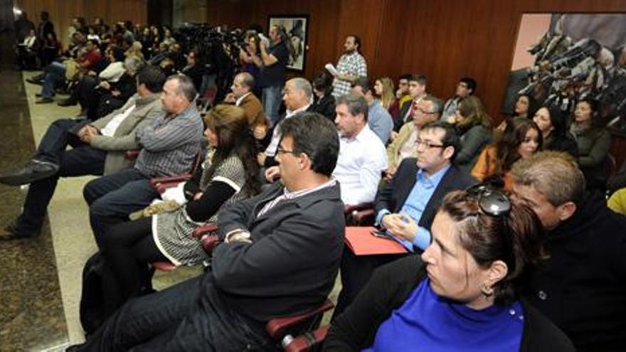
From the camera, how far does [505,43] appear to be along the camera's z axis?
4926 mm

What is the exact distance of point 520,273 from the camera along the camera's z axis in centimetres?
98

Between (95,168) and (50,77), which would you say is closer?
(95,168)

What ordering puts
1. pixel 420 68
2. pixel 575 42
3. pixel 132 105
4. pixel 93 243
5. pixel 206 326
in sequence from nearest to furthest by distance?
pixel 206 326, pixel 93 243, pixel 132 105, pixel 575 42, pixel 420 68

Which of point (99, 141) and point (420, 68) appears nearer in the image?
point (99, 141)

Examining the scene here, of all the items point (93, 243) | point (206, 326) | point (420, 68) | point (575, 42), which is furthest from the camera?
point (420, 68)

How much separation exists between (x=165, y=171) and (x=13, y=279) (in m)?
0.98

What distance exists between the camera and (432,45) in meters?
5.85

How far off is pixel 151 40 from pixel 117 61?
10.8ft

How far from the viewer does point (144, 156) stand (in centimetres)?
275

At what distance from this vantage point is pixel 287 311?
1385mm

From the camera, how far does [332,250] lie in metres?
1.39

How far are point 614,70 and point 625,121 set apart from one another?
48 cm

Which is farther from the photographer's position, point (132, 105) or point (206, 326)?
point (132, 105)

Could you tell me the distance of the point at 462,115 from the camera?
3.85m

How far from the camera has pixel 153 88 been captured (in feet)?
10.6

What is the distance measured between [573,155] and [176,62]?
615cm

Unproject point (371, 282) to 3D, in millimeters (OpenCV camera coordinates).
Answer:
(161, 293, 1186)

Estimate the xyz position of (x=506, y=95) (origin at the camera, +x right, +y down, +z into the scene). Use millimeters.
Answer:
(2213, -921, 4953)

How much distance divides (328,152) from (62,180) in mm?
3323

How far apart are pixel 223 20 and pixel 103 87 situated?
250 inches

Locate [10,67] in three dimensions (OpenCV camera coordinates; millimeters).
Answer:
(-7850, -2804, 11211)

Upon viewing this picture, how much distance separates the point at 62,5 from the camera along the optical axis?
13.4 m
